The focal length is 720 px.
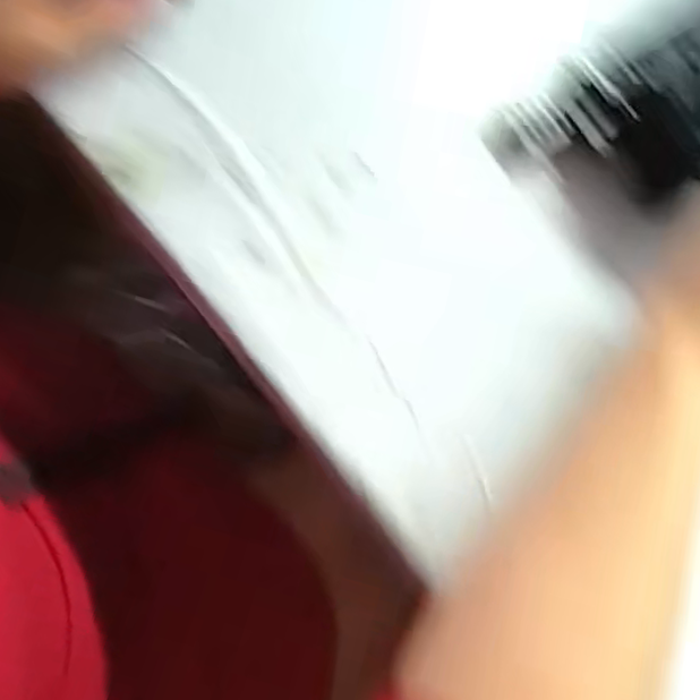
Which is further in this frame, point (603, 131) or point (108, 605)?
point (108, 605)

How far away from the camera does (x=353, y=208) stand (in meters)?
0.356

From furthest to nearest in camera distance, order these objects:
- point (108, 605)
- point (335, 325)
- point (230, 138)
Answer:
point (108, 605)
point (230, 138)
point (335, 325)

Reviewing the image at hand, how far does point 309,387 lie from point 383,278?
0.067m

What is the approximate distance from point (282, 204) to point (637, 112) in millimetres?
183

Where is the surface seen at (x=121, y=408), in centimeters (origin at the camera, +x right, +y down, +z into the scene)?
(-15.8, 4.0, 50.4)

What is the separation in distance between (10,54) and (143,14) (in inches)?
2.78

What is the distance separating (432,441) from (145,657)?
22.6cm

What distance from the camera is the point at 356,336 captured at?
330 mm

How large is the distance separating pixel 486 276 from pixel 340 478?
0.119 metres

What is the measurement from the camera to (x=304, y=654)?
424mm

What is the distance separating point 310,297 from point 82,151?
141mm

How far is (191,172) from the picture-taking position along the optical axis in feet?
1.181

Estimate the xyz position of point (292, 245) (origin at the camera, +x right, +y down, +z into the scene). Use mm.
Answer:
(-28, -51, 348)

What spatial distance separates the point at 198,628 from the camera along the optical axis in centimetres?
42.6

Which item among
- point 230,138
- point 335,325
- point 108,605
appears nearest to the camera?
point 335,325

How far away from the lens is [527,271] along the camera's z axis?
0.349m

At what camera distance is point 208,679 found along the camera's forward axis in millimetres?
415

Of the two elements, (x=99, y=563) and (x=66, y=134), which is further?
(x=99, y=563)

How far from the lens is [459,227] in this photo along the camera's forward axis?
14.07 inches

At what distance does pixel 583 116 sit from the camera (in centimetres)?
36.6

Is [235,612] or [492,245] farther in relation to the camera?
[235,612]

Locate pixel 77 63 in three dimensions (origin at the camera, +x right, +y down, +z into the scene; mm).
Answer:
(-139, -146, 362)
